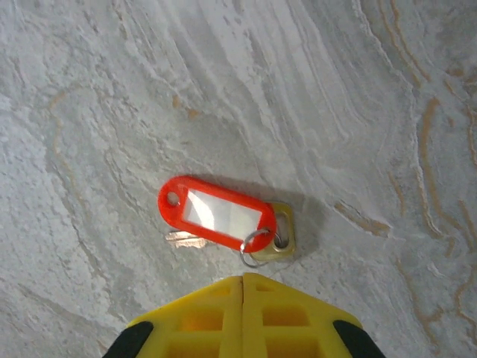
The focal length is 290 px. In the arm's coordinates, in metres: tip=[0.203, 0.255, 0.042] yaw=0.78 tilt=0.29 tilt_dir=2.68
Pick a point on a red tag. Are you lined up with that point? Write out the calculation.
Red tag: pixel (222, 215)
Where the gripper would land: (247, 257)
Error right in the picture ≈ -0.010 m
Error up in the picture ≈ 0.017 m
Picture right, in the arm's axes = (cos(yaw), sin(yaw)) = (cos(0.78), sin(0.78)) = (0.711, 0.703)
Picture up, in the arm's axes = (-sin(yaw), cos(yaw)) = (-0.703, 0.711)
Move = error right × picture right + error up × picture up = -0.010 × (0.711, 0.703) + 0.017 × (-0.703, 0.711) = (-0.019, 0.005) m
New position = tip + move = (0.203, 0.255) + (-0.019, 0.005) = (0.184, 0.260) m
Length of the move = √((-0.019)² + 0.005²) = 0.01965 m
Lined up (within 0.02 m)? 0.01965 < 0.02, so yes
